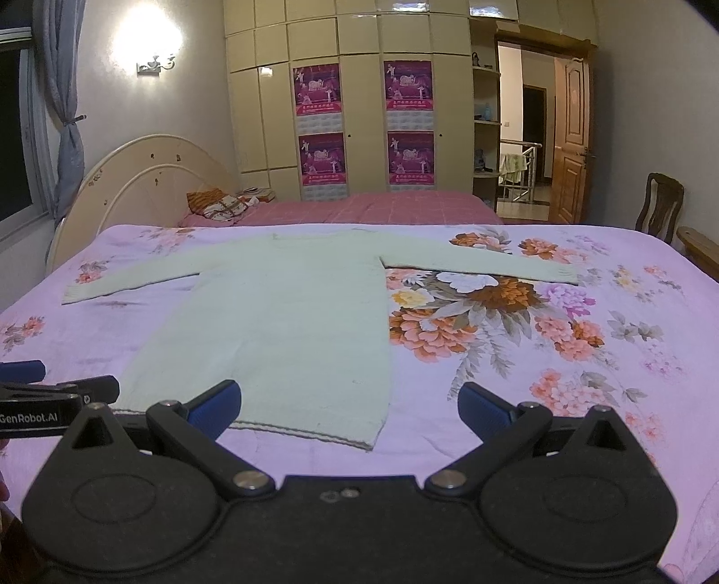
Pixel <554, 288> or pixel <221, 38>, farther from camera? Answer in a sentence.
Out of pixel <554, 288> and pixel <221, 38>, the one further from the camera is pixel <221, 38>.
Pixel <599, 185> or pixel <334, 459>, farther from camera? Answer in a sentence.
Out of pixel <599, 185> and pixel <334, 459>, the one further from the camera is pixel <599, 185>.
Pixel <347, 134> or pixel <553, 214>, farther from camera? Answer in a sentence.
Out of pixel <347, 134> and pixel <553, 214>, the one further from the camera is pixel <553, 214>.
